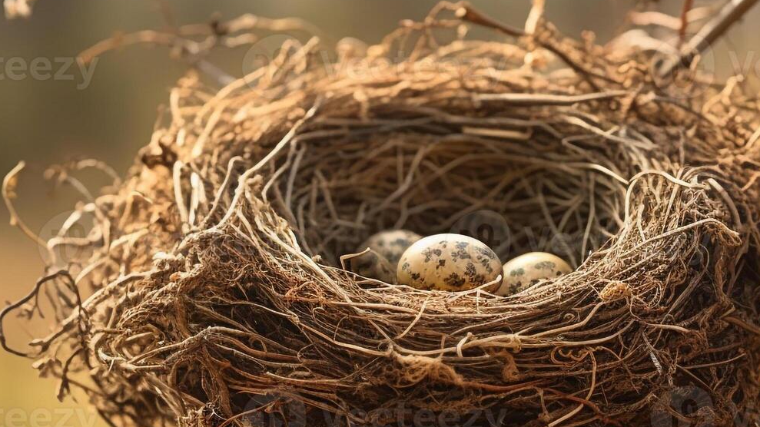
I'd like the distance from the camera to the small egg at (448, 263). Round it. 12 inches.
